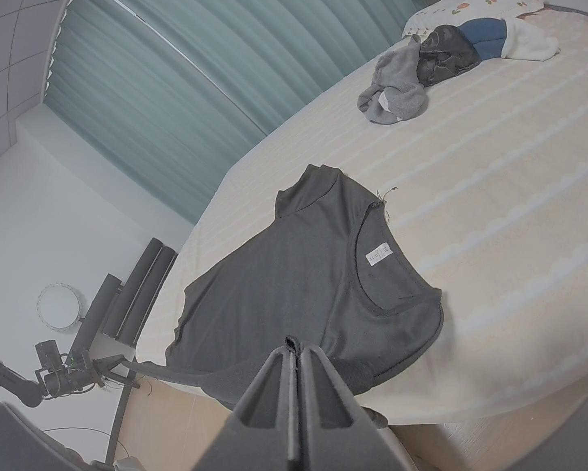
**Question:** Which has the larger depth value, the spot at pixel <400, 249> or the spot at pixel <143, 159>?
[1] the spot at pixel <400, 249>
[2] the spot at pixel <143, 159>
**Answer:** 2

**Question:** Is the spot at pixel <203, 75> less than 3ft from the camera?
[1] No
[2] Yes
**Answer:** 1

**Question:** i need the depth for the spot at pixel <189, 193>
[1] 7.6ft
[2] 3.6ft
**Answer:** 1

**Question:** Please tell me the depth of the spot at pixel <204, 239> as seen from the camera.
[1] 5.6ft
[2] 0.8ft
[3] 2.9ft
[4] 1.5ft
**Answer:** 3

